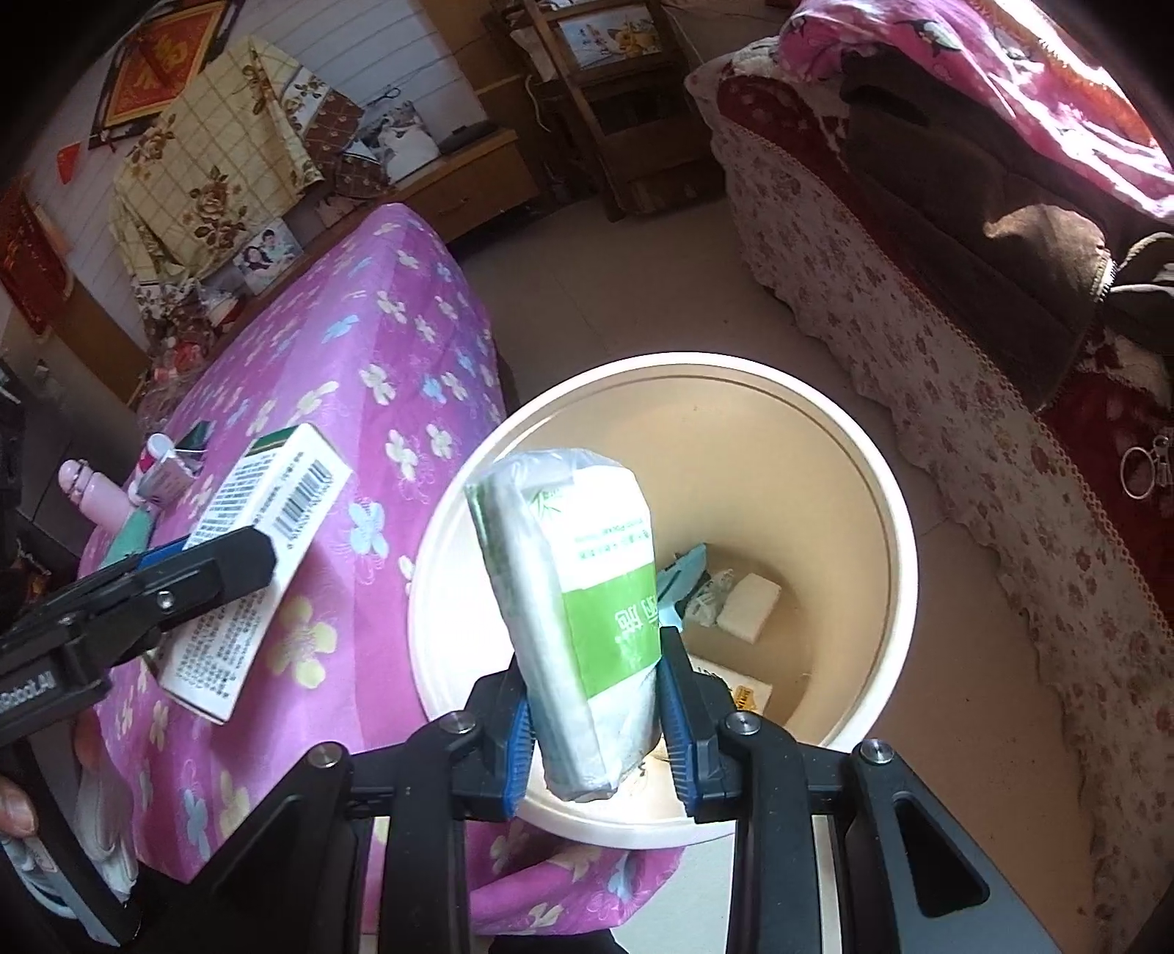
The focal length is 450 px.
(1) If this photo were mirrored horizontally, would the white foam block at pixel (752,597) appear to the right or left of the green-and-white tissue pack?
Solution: Left.
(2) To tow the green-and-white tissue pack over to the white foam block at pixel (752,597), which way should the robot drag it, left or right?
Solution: Right.
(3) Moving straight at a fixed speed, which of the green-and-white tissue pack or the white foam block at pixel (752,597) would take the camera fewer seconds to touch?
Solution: The green-and-white tissue pack.
